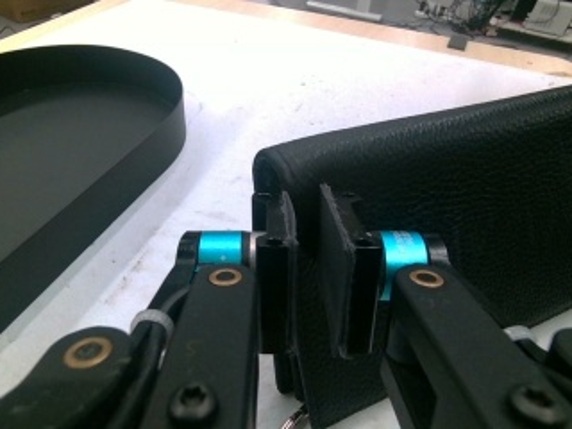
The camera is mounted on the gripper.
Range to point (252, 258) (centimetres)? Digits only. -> 8.0
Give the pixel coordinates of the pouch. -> (479, 188)
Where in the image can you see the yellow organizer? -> yellow organizer not found
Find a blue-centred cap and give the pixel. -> blue-centred cap not visible
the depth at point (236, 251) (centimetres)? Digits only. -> 8.1
